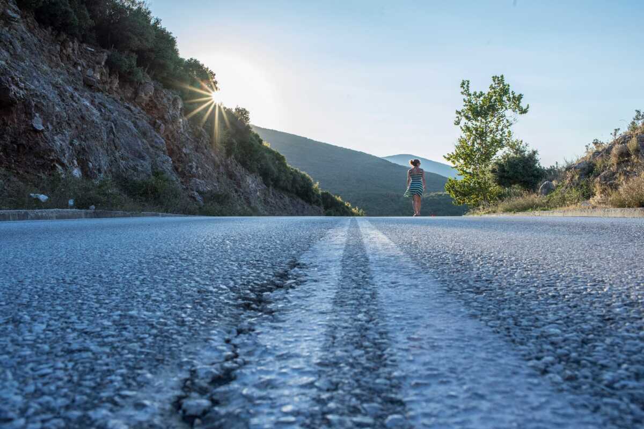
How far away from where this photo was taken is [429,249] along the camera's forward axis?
3648mm

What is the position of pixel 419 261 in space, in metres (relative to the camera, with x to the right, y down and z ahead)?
(0.58, 0.28, 2.88)

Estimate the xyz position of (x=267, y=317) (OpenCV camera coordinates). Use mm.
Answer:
(-170, 320, 1509)

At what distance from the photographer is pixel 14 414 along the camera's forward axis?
83 cm

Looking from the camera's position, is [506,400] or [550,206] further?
[550,206]

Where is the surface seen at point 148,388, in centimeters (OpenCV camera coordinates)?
(-34, 34, 95)

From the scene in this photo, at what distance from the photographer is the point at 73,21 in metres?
16.5

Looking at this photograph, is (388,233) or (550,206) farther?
(550,206)

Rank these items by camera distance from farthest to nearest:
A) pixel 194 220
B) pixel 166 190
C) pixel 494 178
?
pixel 494 178, pixel 166 190, pixel 194 220

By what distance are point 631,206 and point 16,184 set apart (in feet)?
46.6

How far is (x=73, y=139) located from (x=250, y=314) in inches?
563

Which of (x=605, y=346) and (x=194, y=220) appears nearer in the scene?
(x=605, y=346)

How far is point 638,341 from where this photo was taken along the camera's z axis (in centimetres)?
121

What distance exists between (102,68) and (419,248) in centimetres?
1758

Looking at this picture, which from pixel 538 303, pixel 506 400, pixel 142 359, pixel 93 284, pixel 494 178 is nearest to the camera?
pixel 506 400

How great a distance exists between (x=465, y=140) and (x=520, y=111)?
12.1ft

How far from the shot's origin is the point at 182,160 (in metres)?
20.7

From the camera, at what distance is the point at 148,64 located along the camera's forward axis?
21.0 m

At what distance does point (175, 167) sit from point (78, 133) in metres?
6.05

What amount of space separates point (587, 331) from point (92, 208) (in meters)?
12.0

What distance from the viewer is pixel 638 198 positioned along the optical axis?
11078 millimetres

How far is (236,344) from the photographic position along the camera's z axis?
1.22 meters

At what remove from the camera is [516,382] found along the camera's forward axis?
0.96 meters
